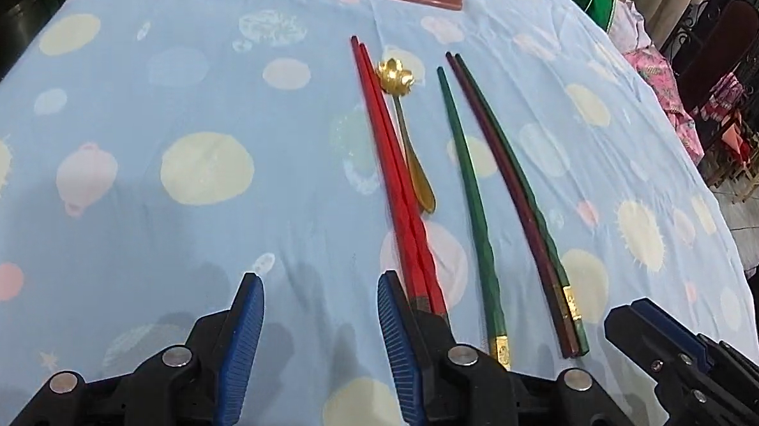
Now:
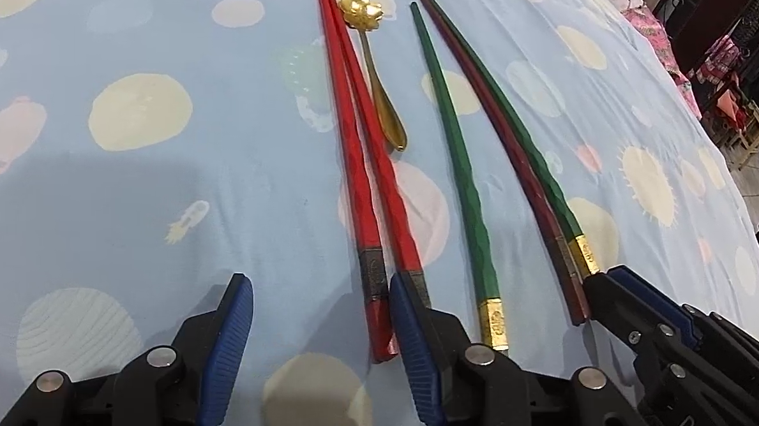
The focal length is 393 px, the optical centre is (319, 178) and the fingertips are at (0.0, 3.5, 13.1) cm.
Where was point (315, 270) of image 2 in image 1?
[363, 314]
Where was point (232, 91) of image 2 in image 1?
[288, 154]
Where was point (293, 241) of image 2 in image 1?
[345, 290]
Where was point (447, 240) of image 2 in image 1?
[466, 287]
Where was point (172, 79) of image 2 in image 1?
[235, 140]
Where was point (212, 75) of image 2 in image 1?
[269, 137]
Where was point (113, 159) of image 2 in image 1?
[184, 210]
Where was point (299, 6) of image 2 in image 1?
[341, 70]
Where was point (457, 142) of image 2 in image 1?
[475, 202]
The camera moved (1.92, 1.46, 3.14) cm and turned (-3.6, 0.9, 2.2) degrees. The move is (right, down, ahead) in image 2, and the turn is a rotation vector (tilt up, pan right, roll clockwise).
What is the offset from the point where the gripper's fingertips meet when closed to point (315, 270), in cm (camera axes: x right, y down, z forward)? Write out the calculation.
Match in image 1: (363, 314)
Lens distortion: small
Without the rotation = (363, 314) rotated by (3.6, -0.9, -2.2) degrees = (361, 285)
Disparity in x = 361 - 315 = 46 px
Pixels from centre = 361 - 319 = 42 px
Depth = (focal length * move right - pixels from centre * move ahead) / disparity = (393 * 1.92 - 42 * 3.14) / 46 = (754.56 - 131.88) / 46 = 622.68 / 46 = 13.5 cm
Right of the camera = (x - centre x) * depth / focal length = (315 - 319) * 13.5 / 393 = -0.1 cm
Down from the camera = (y - centre y) * depth / focal length = (270 - 178) * 13.5 / 393 = 3.2 cm
From the fingertips = (right, down, depth) - fingertips = (-0.1, 3.2, 13.5) - (0.0, 3.5, 13.1) = (-0.1, -0.3, 0.4) cm
Between the fingers? maybe
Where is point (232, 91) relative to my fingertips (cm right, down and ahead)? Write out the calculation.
Match in image 1: (288, 154)
Lens distortion: small
Without the rotation = (288, 154) rotated by (3.6, -0.9, -2.2) degrees = (280, 130)
Disparity in x = 280 - 232 = 48 px
Pixels from centre = 280 - 319 = -39 px
Depth = (focal length * move right - pixels from centre * move ahead) / disparity = (393 * 1.92 - (-39) * 3.14) / 48 = (754.56 - (-122.46)) / 48 = 877.02 / 48 = 18.3 cm
Right of the camera: about -4.2 cm
Down from the camera: about -4.2 cm
From the fingertips = (right, down, depth) - fingertips = (-4.2, -4.2, 18.3) - (0.0, 3.5, 13.1) = (-4.2, -7.7, 5.2) cm
Between the fingers? no
